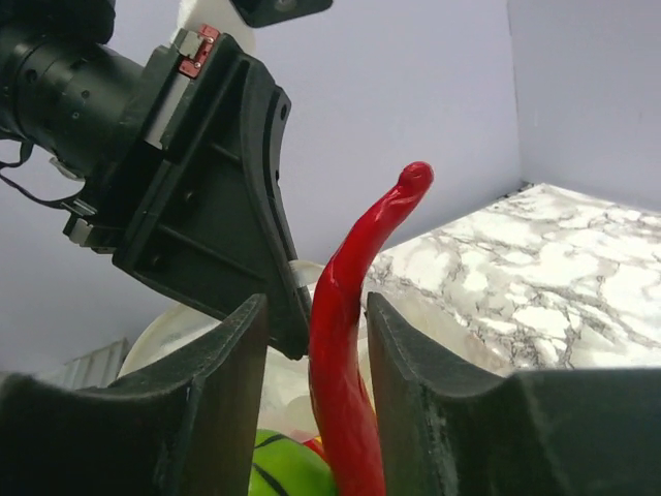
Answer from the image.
**distance camera the surface at (295, 160)
Report lengths in inches. A rough figure will do.**
24 inches

**I need the actual distance from the surface at (317, 379) to the surface at (423, 68), not the on-screen one. Report lengths in inches. A rough figure will do.**
24 inches

**How far into the scene is the surface at (271, 304), counting from the camera in inches? A rough figure will do.**
7 inches

**Is the surface at (301, 309) more remote from the camera than the surface at (494, 237)? Write 1 for yes and 0 for no.**
0

**Answer this for the image: the surface at (317, 379) closer to the camera than the surface at (430, 155)? Write 1 for yes and 0 for no.**
1

